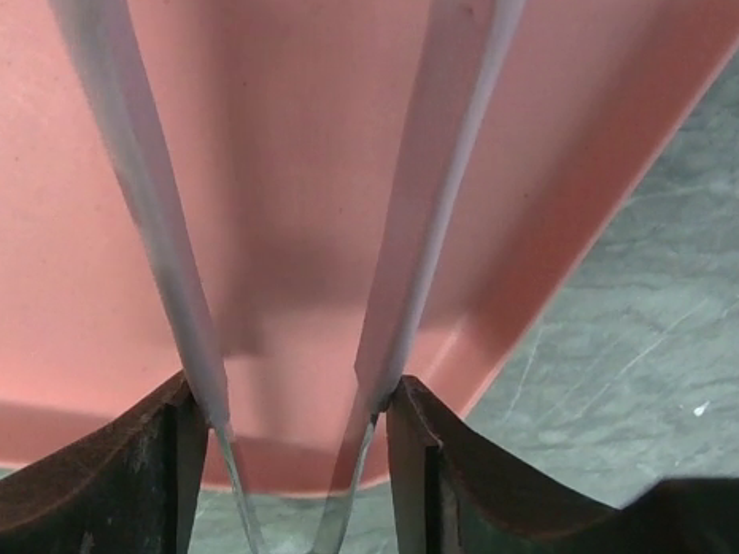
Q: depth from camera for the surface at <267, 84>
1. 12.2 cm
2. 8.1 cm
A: 1. 12.2 cm
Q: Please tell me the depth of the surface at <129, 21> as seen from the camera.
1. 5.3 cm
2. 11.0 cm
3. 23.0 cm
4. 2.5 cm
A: 2. 11.0 cm
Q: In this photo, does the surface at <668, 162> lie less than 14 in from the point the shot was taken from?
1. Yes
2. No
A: 1. Yes
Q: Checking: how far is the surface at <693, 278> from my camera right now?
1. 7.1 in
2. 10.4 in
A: 1. 7.1 in
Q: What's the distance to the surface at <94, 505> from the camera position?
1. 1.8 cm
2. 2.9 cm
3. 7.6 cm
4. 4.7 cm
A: 3. 7.6 cm
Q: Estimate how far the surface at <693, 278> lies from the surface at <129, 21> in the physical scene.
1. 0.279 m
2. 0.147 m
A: 2. 0.147 m
